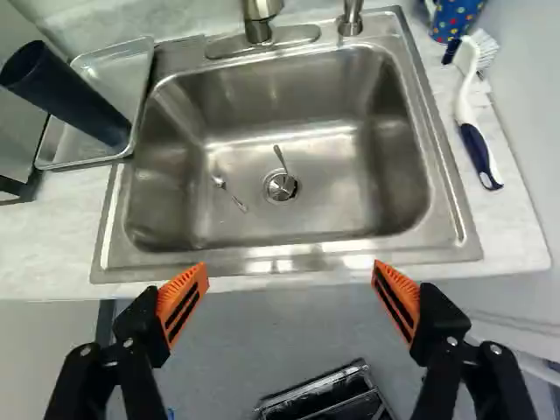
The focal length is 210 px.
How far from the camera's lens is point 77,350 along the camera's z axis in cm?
9.9

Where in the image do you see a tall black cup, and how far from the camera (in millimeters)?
(66, 94), 293 millimeters

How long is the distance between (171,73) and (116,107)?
0.144 m

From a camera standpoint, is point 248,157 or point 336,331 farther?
point 336,331

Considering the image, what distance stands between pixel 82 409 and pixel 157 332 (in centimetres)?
3.9

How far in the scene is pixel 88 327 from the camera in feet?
3.422

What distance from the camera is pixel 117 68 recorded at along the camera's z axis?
0.495 meters

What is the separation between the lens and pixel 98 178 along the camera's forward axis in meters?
0.417

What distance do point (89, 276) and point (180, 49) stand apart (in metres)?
0.517

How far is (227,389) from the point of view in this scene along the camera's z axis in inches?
38.42

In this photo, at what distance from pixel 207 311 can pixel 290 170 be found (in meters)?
0.888

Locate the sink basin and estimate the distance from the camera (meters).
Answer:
[340,188], 0.549 meters

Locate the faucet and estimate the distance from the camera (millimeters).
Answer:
(259,18), 372 millimeters

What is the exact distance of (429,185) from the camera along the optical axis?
0.333m

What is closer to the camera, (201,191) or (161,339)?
(161,339)

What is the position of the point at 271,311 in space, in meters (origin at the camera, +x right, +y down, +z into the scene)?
(-0.078, 0.462, 1.045)

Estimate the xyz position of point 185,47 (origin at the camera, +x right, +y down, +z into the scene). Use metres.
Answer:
(-0.237, -0.398, 0.479)

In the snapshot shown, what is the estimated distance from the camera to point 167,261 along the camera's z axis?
0.352 meters

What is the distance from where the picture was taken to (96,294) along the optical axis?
13.92 inches

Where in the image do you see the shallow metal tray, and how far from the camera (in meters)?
(112, 67), 0.501 meters

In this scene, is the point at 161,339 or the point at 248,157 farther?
the point at 248,157
